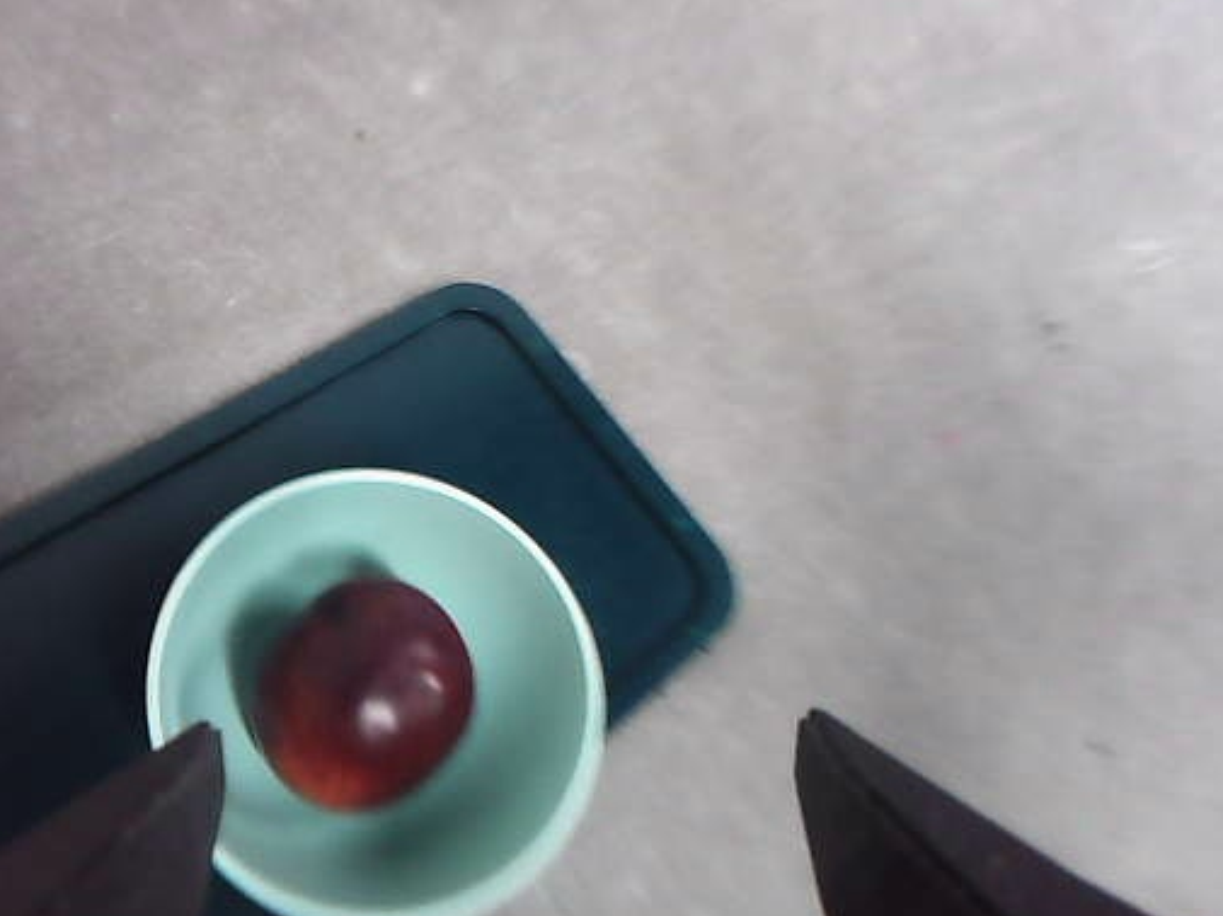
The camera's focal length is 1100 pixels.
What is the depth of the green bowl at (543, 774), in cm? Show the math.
True span ≈ 12.7 cm
Edge pixels: (271, 488), (487, 911)
Span in pixels = √((487 − 271)² + (911 − 488)²) = 475 px
Depth = focal length × true span ÷ span in pixels = 1100 × 12.7 ÷ 475 = 29.4 cm
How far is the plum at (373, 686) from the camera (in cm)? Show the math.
True span ≈ 6.4 cm
Edge pixels: (282, 779), (446, 614)
Span in pixels = √((446 − 282)² + (779 − 614)²) = 233 px
Depth = focal length × true span ÷ span in pixels = 1100 × 6.4 ÷ 233 = 30.2 cm
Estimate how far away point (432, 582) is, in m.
0.350
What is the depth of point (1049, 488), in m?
0.479
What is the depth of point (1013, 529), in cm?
46.3
